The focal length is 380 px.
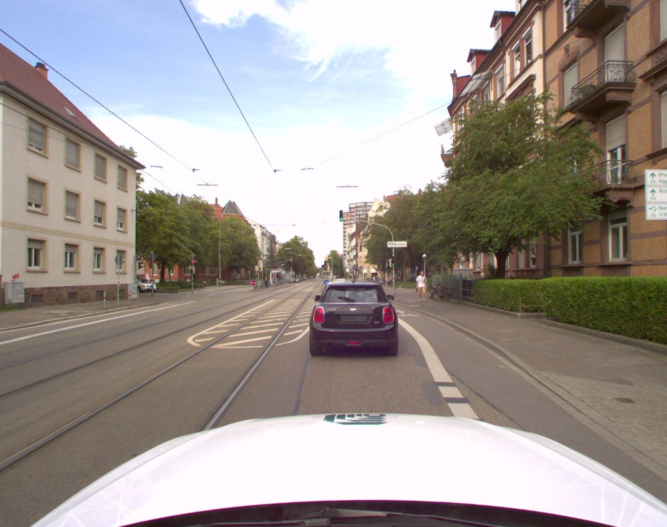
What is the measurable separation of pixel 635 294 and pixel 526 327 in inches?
134

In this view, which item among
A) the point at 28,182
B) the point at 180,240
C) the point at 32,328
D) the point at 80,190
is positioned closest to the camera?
the point at 32,328

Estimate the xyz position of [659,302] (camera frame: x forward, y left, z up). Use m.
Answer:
(6.25, -5.63, -0.67)

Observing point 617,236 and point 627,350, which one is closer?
point 627,350

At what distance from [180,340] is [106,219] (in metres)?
20.7

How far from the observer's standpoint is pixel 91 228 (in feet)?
81.2

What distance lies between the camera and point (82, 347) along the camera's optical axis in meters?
8.94

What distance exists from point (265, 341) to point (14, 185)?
17.4 metres

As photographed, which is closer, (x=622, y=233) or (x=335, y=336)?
(x=335, y=336)

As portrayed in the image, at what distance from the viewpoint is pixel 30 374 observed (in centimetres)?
653

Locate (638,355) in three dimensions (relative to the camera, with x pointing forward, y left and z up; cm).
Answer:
(624, -526, -157)

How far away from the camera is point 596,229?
50.6 feet

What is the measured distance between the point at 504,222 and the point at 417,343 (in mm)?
6589

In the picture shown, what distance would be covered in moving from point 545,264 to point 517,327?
10712 mm

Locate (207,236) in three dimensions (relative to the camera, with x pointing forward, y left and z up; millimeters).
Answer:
(67200, 21726, 4617)

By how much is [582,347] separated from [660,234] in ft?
28.2

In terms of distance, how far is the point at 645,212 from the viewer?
18.4 ft

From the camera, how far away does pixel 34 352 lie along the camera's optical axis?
841 centimetres

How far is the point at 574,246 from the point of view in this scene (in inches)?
689

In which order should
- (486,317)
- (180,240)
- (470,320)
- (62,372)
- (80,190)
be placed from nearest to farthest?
(62,372), (470,320), (486,317), (80,190), (180,240)

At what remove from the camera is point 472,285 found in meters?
16.2

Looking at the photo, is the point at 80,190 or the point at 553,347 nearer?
the point at 553,347

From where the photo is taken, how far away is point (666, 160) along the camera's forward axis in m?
12.2
